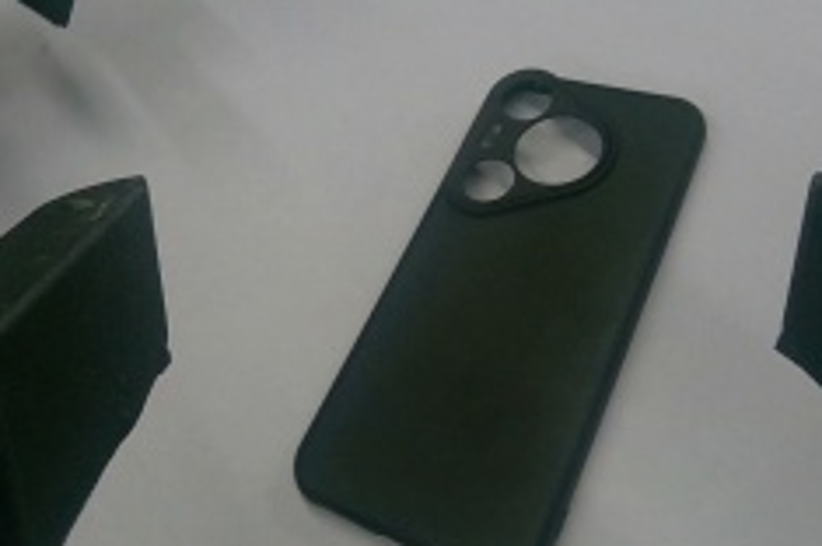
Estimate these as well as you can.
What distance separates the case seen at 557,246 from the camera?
Around 23.4 cm
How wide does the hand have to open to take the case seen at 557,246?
Around 7.7 cm
